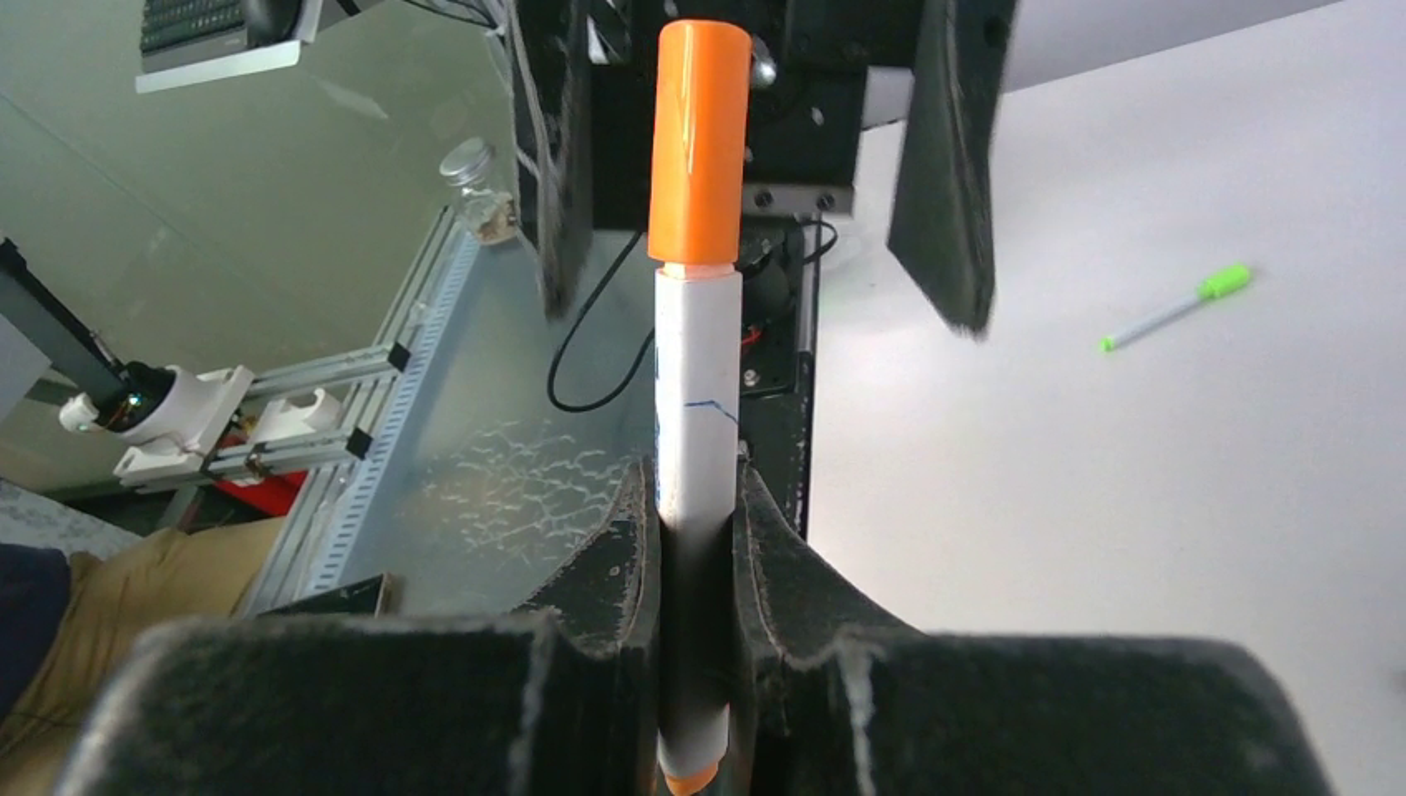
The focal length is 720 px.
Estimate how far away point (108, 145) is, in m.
1.330
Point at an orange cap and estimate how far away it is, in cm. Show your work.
Position in the image: (705, 48)
Opposite edges: (654, 139), (745, 145)
Apparent span = √((745 - 654)² + (145 - 139)²) = 91 px
Physical span ≈ 1.2 cm
Depth = focal length × physical span / apparent span = 720 × 1.2 / 91 = 9.5 cm
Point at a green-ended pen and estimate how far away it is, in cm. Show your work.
Position in the image: (1222, 282)
Opposite edges: (1101, 344), (1249, 270)
Apparent span = √((1249 - 1101)² + (344 - 270)²) = 165 px
Physical span ≈ 10.8 cm
Depth = focal length × physical span / apparent span = 720 × 10.8 / 165 = 47.1 cm
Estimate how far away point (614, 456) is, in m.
0.633
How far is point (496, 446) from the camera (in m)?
0.704
